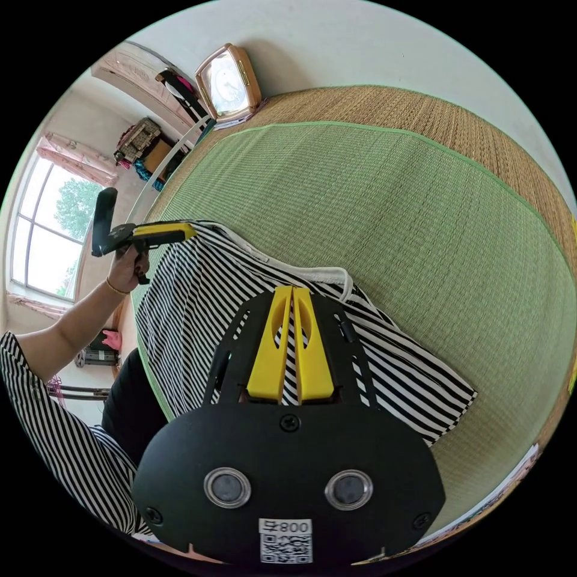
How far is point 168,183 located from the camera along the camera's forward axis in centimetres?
69.8

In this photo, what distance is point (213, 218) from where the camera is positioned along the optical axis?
34.8 centimetres

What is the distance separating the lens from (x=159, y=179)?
1.652 metres
